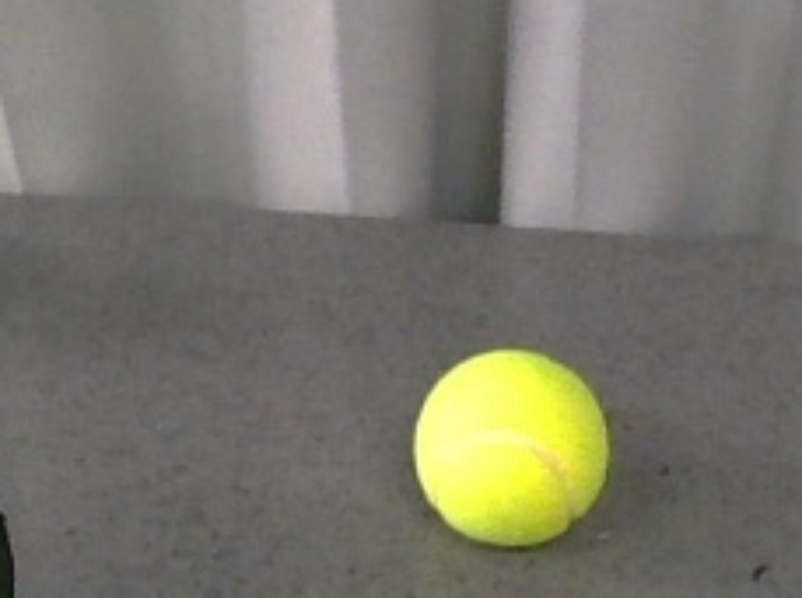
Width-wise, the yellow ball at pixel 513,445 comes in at 66 mm.
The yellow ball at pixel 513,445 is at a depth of 461 mm.
